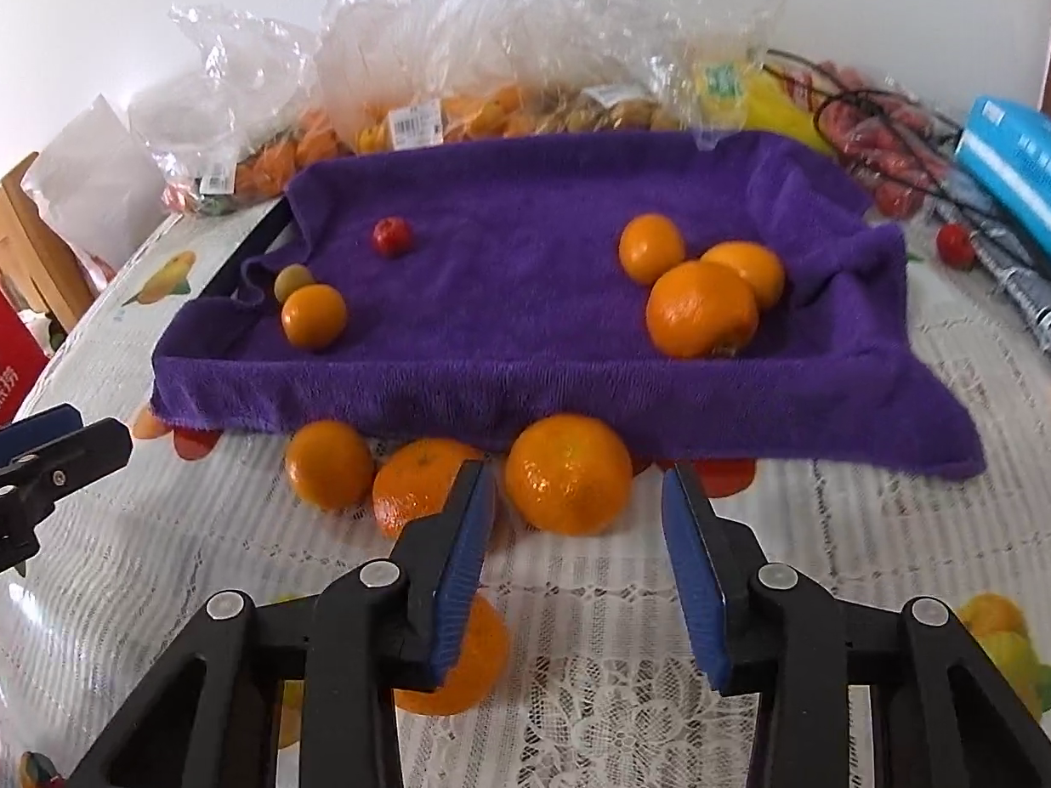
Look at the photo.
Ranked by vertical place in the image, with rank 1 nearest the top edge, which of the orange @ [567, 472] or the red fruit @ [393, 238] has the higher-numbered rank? The orange.
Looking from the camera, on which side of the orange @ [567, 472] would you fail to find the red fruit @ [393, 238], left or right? Right.
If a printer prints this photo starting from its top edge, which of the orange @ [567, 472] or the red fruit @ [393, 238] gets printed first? The red fruit.
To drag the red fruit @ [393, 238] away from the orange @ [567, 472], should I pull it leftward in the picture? Yes.
